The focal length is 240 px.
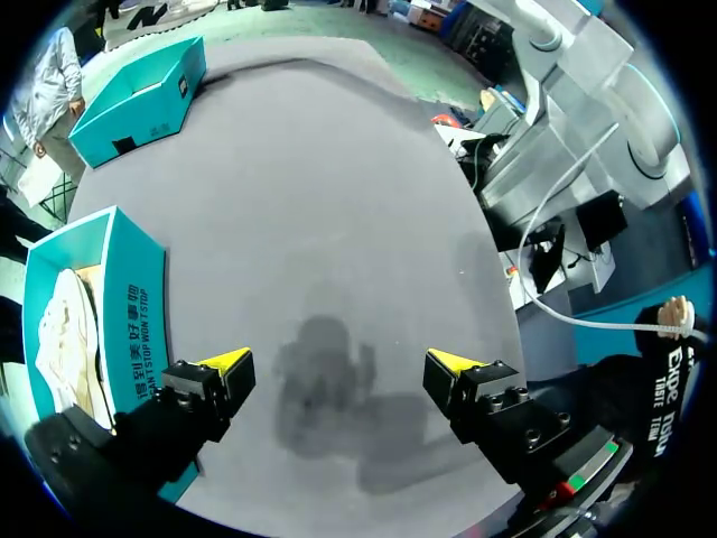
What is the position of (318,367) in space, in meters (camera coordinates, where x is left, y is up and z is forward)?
(0.044, -0.134, 0.301)

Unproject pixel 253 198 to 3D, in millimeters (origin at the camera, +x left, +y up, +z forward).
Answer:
(159, 113, 354)

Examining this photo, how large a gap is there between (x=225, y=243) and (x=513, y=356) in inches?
22.06

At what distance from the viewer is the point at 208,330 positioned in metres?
0.282

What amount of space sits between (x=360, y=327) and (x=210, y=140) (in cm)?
46.0

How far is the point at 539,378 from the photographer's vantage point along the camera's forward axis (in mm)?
1219

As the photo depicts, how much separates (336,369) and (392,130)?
497mm

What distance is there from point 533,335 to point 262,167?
1.875 metres

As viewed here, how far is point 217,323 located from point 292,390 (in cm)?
13.9

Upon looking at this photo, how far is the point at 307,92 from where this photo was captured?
1.531 feet

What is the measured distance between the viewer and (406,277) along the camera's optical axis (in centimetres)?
36.8

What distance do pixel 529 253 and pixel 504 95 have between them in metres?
0.971

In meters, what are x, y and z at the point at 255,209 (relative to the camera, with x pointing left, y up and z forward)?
(0.151, 0.095, 0.349)

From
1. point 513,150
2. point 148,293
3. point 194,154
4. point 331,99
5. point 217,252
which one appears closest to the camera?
point 148,293

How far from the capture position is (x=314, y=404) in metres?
0.284

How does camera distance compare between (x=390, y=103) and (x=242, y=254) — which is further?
(x=390, y=103)

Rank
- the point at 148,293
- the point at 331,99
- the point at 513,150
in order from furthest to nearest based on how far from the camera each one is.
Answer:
the point at 513,150 > the point at 331,99 > the point at 148,293

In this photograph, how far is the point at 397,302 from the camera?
0.353 meters

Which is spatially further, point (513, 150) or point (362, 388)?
point (513, 150)

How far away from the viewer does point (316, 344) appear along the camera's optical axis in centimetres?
31.0

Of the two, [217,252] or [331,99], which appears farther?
[331,99]

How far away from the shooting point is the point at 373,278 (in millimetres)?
356

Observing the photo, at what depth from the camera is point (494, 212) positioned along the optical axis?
746 mm
